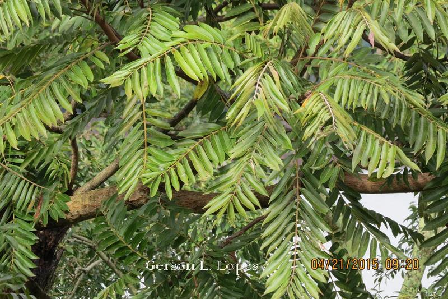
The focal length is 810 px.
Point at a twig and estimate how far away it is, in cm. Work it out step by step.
Pixel: (116, 162)
Endpoints: (75, 193), (196, 101)
Span in the image = sqrt((196 - 75)**2 + (193 - 101)**2) = 152 px
True span ~ 64.7 cm
Distance from the camera = focal length * true span / span in the image = 810 * 64.7 / 152 = 344.8 cm
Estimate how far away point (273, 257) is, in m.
2.399
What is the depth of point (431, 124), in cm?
251.7
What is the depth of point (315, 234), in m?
2.457
